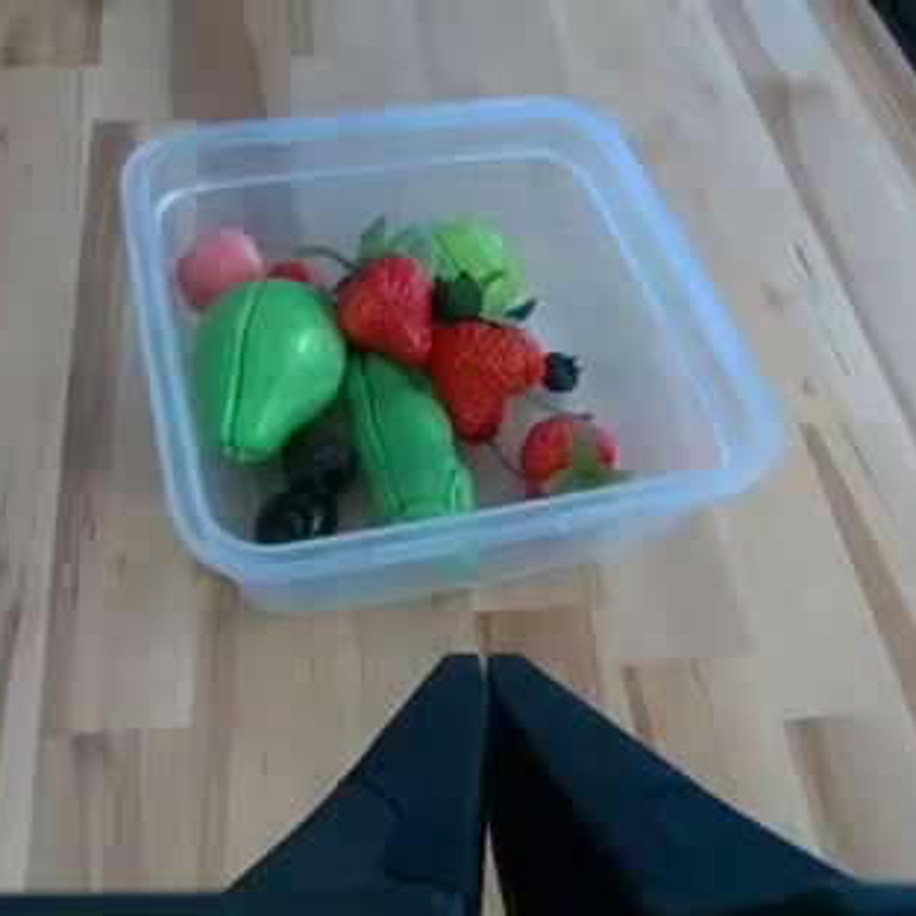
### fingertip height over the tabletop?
Around 6.8 in

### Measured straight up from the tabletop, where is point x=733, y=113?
Around 0.0 in

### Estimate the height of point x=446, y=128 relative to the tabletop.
Around 2.5 in

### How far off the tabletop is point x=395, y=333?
Around 1.7 in

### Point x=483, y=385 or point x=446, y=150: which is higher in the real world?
Point x=446, y=150

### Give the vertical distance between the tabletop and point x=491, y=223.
Around 1.2 in

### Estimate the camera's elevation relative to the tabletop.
Around 10.8 in

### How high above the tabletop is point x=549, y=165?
Around 2.0 in

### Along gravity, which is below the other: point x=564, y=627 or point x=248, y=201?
Point x=564, y=627

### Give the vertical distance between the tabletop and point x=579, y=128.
Around 2.5 in

